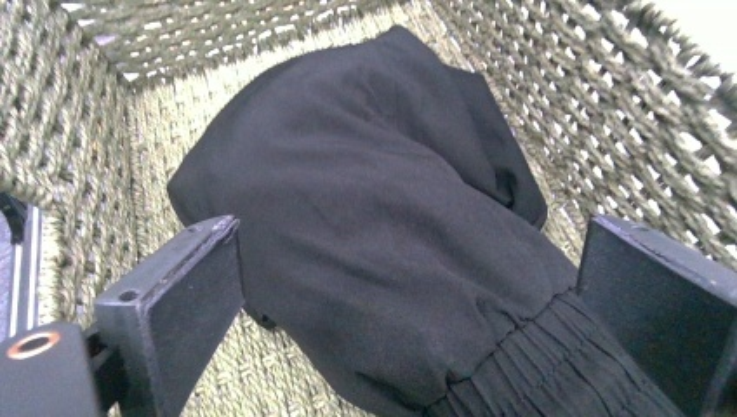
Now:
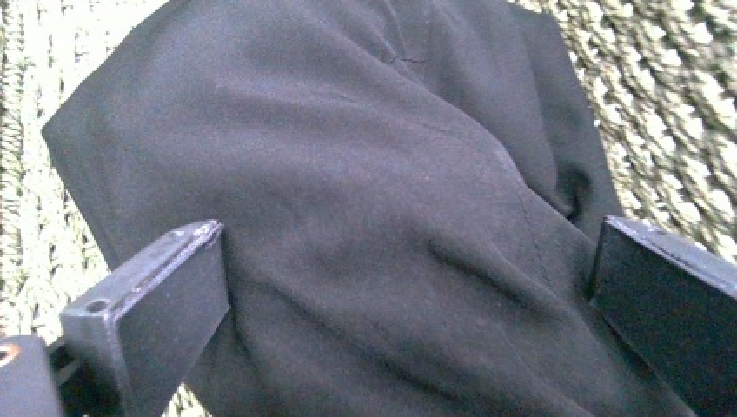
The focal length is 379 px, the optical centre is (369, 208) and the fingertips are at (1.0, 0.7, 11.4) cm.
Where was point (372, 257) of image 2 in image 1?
[373, 229]
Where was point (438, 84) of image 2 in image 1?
[403, 124]
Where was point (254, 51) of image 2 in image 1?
[289, 123]
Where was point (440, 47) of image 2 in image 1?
[405, 105]
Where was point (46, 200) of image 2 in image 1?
[163, 233]
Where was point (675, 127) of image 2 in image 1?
[565, 130]
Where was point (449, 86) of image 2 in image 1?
[410, 125]
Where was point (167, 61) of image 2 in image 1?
[241, 132]
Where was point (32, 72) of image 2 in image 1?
[145, 153]
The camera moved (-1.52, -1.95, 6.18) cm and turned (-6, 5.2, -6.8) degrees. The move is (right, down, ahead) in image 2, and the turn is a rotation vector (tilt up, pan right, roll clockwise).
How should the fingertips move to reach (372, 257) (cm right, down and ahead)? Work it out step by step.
Same point in image 1: (373, 229)
Lens distortion: small
Without the rotation = (373, 229) rotated by (6, -5.2, 6.8) degrees = (338, 188)
Shift in y = 188 − 257 = -69 px
Pixels from centre = 188 − 208 = -20 px
Depth = (focal length × move down − pixels from centre × move ahead) ÷ shift = (379 × (-1.95) − (-20) × 6.18) ÷ (-69) = (-739.05 − (-123.6)) ÷ (-69) = -615.45 ÷ (-69) = 8.9 cm
Right of the camera = (x − centre x) × depth ÷ focal length = (372 − 369) × 8.9 ÷ 379 = 0.1 cm
Down from the camera = (y − centre y) × depth ÷ focal length = (257 − 208) × 8.9 ÷ 379 = 1.2 cm
Offset = (right, down, depth) − fingertips = (0.1, 1.2, 8.9) − (1.0, 0.7, 11.4) = (-0.9, 0.5, -2.5) cm
Between the fingers? yes
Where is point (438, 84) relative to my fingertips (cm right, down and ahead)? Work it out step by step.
Same point in image 1: (403, 124)
Lens distortion: small
Without the rotation = (403, 124) rotated by (6, -5.2, 6.8) degrees = (381, 85)
Shift in x = 381 − 438 = -57 px
Pixels from centre = 381 − 369 = 12 px
Depth = (focal length × move right − pixels from centre × move ahead) ÷ shift = (379 × (-1.52) − 12 × 6.18) ÷ (-57) = (-576.08 − 74.16) ÷ (-57) = -650.24 ÷ (-57) = 11.4 cm
Right of the camera = (x − centre x) × depth ÷ focal length = (438 − 369) × 11.4 ÷ 379 = 2.1 cm
Down from the camera = (y − centre y) × depth ÷ focal length = (84 − 208) × 11.4 ÷ 379 = -3.7 cm
Offset = (right, down, depth) − fingertips = (2.1, -3.7, 11.4) − (1.0, 0.7, 11.4) = (1.1, -4.4, 0.0) cm
Between the fingers? no
